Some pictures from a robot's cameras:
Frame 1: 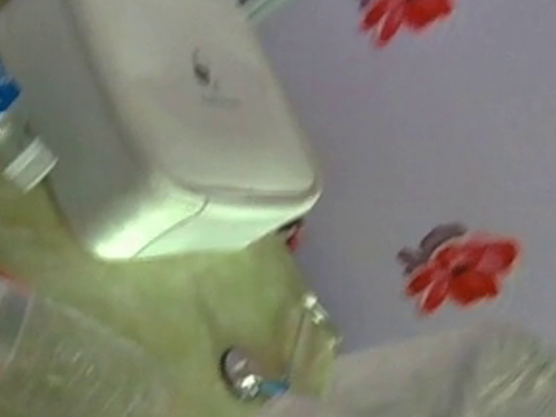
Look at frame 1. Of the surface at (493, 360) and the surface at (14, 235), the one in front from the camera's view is the surface at (493, 360).
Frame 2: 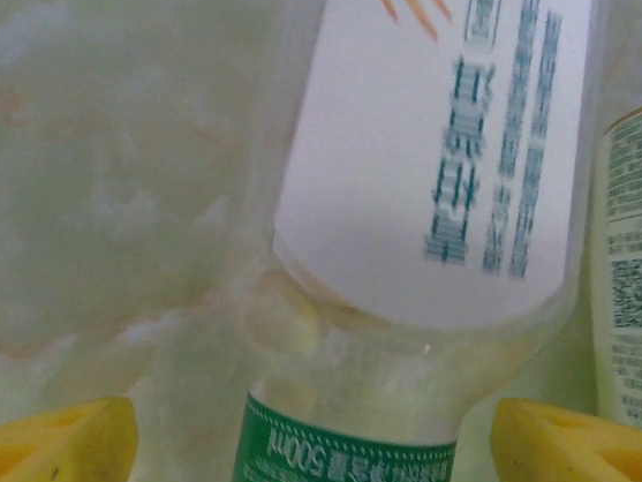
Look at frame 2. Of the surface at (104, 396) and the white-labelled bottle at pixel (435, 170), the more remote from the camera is the surface at (104, 396).
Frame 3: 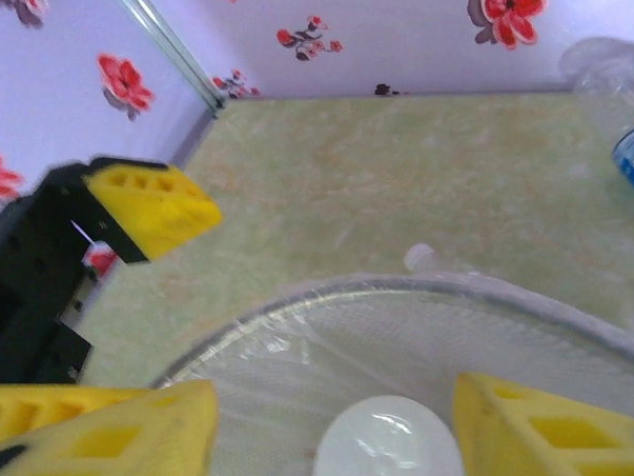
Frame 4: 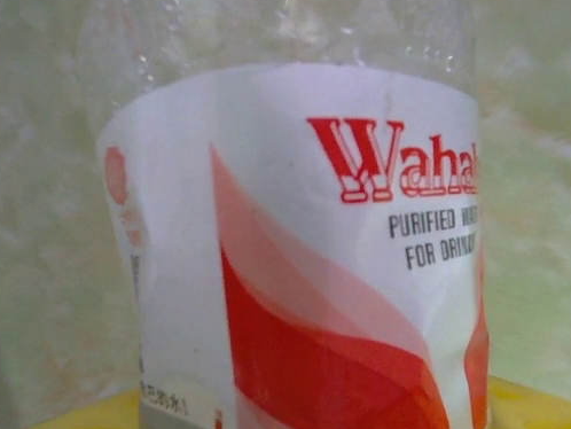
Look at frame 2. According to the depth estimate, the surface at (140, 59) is twelve centimetres from the camera.
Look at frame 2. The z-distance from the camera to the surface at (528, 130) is seven centimetres.
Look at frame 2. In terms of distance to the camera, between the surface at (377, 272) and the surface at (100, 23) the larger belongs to the surface at (100, 23).
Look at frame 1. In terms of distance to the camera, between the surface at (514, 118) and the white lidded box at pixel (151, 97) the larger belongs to the surface at (514, 118).
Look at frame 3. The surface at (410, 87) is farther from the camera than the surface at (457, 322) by forty-nine centimetres.
